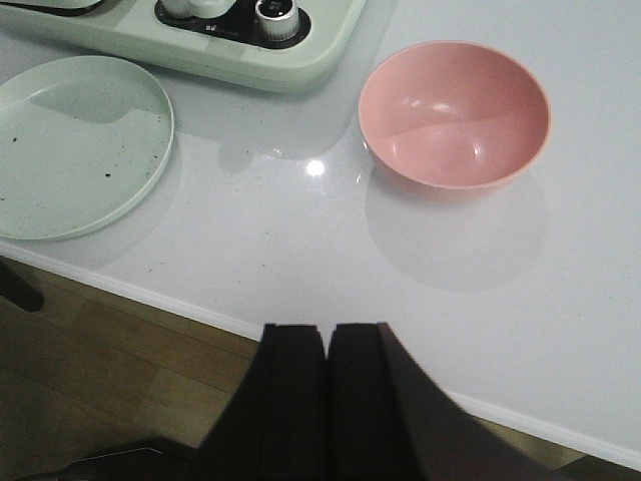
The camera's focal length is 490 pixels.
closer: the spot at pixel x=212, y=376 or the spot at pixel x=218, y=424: The spot at pixel x=218, y=424.
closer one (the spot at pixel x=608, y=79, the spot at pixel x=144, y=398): The spot at pixel x=608, y=79.
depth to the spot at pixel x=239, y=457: 7 cm.
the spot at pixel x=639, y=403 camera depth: 31 cm.
